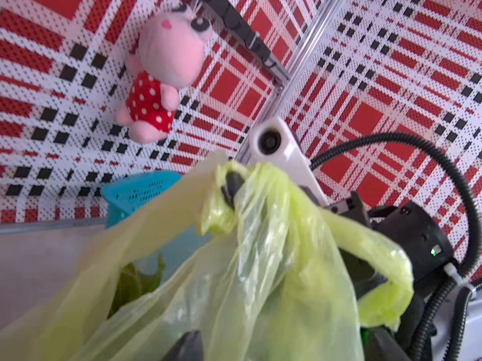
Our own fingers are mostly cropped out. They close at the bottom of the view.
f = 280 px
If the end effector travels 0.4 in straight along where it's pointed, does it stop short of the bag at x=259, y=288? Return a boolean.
True

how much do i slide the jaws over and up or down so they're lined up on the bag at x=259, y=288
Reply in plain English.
Adjust 0.4 in left and 0.1 in up.

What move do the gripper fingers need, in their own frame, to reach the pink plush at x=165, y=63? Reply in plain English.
The move is 6.5 in left, 2.1 in up and 14.6 in forward.

